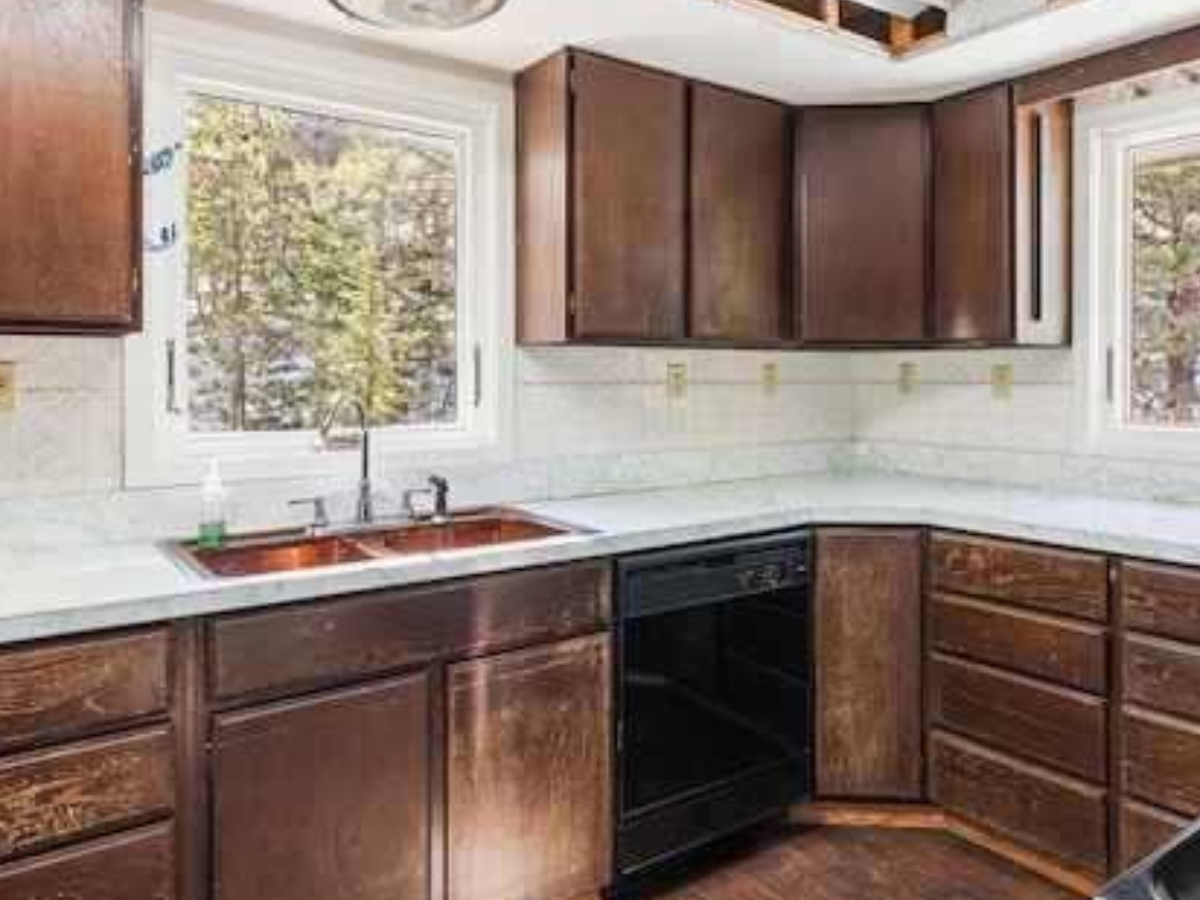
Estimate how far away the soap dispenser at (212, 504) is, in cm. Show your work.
Opposite edges: (217, 462), (211, 549)
True size ≈ 20.3 cm
Apparent size = √((217 − 211)² + (549 − 462)²) = 87 px
Focal length ≈ 930 px
Distance from the camera = focal length × true size ÷ apparent size = 930 × 20.3 ÷ 87 = 217.0 cm
